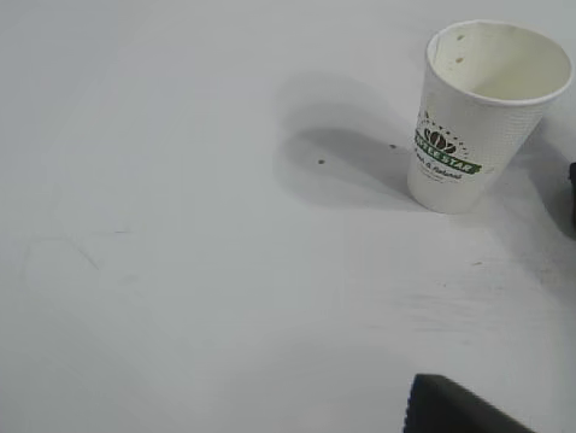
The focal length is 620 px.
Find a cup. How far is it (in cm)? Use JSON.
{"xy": [478, 115], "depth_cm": 37.8}
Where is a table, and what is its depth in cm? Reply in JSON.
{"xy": [171, 241], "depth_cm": 45.5}
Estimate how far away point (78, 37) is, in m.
0.599
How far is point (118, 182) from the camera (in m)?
0.490
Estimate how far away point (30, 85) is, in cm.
56.1
